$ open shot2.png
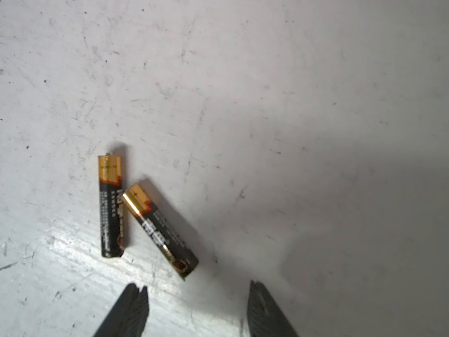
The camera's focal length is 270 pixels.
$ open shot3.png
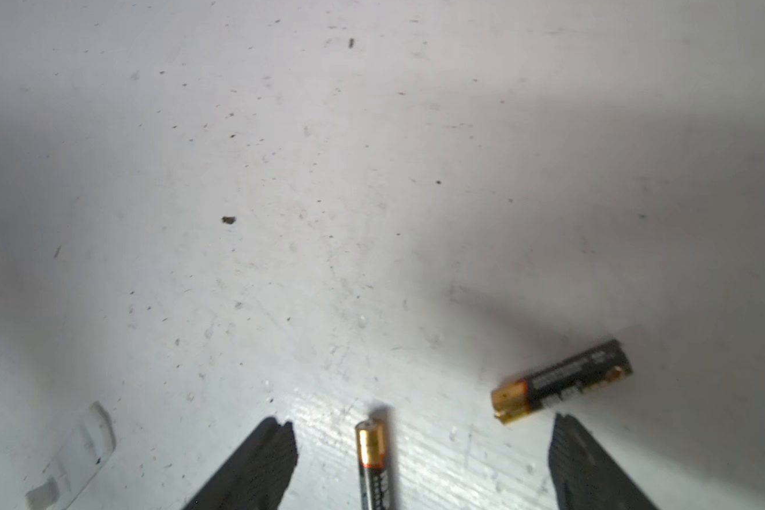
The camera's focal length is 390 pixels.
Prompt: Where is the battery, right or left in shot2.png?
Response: left

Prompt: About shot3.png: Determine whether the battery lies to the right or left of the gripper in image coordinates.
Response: right

